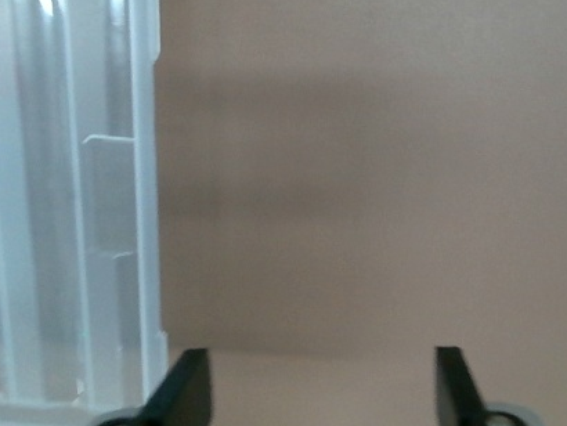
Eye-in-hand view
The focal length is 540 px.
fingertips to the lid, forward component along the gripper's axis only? 0.228 m ahead.
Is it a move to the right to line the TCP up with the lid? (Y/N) N.
